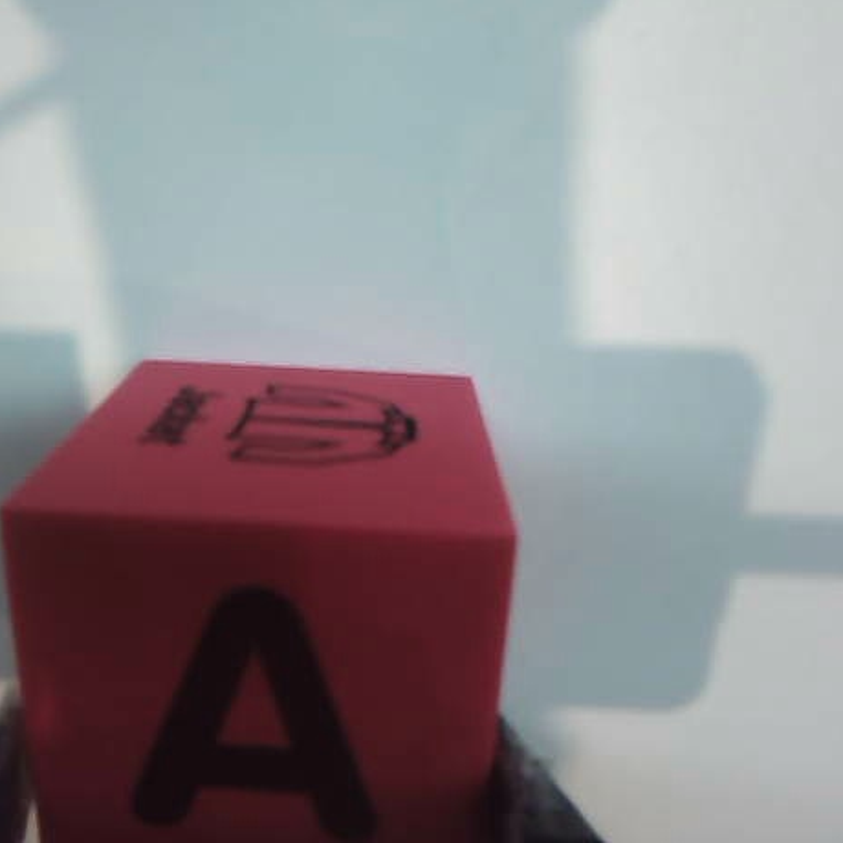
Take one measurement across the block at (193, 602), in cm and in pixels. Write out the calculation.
Actual span ≈ 5.1 cm
Opposite edges: (11, 602), (508, 602)
Span in pixels = 508 - 11 = 497 px
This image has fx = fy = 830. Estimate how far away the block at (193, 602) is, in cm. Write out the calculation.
Distance from the camera = focal length · actual span / span in pixels = 830 · 5.1 / 497 = 8.5 cm
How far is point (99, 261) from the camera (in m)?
0.13
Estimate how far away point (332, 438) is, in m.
0.10
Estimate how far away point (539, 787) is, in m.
0.08
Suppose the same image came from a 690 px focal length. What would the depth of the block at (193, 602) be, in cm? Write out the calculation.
Distance from the camera = focal length · actual span / span in pixels = 690 · 5.1 / 497 = 7.1 cm
